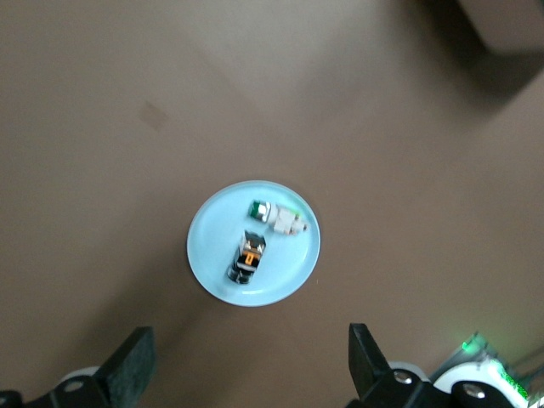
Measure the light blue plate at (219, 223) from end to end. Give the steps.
True size: about 18.4 cm
Opposite edges: (187, 243), (320, 243)
Size in pixels = 320 - 187 = 133 px
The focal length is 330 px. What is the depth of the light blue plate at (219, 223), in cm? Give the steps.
Distance from the camera = focal length * true size / size in pixels = 330 * 18.4 / 133 = 45.7 cm
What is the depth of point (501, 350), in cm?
61.4
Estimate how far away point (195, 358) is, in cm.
50.5
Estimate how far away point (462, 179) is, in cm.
50.0
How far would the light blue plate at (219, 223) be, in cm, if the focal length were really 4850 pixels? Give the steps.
Distance from the camera = focal length * true size / size in pixels = 4850 * 18.4 / 133 = 671.0 cm
